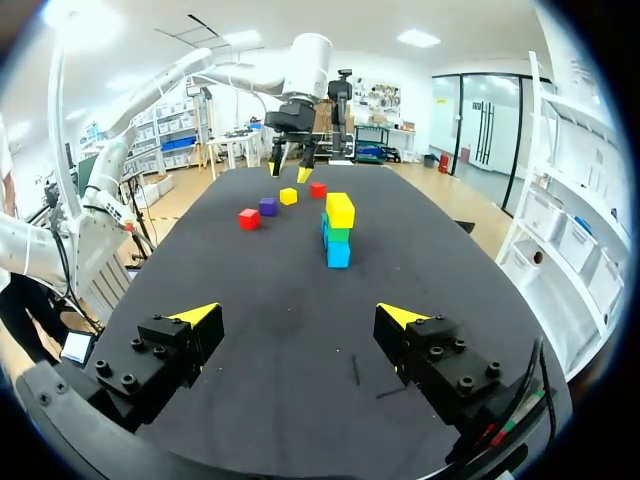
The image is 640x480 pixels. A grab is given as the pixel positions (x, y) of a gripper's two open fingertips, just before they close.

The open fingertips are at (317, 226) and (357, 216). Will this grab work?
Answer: Yes

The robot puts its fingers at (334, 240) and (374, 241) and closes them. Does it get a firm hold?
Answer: No

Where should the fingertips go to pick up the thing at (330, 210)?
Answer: [[321, 221], [357, 221]]

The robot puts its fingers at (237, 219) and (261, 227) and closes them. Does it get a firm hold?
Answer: Yes

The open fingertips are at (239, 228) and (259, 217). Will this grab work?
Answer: Yes

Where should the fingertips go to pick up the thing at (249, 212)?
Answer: [[235, 225], [265, 220]]

